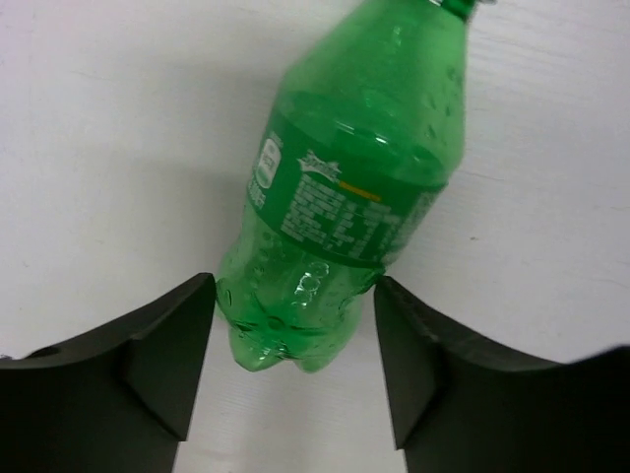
How far are the gripper fingertips from the green bottle in mm? Reply in plain English.
=> Right now, the green bottle is 66 millimetres from the gripper tips.
